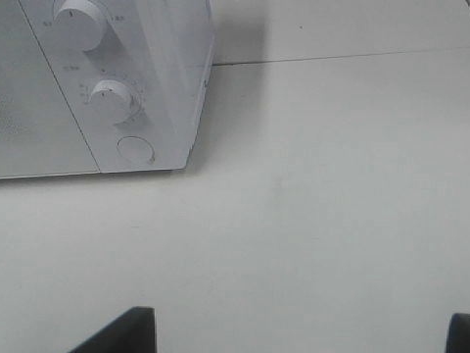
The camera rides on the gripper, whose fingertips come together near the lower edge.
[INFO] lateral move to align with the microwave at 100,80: 177 millimetres left
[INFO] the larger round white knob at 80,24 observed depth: 394 millimetres
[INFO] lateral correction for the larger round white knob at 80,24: left
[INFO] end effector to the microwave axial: 365 millimetres
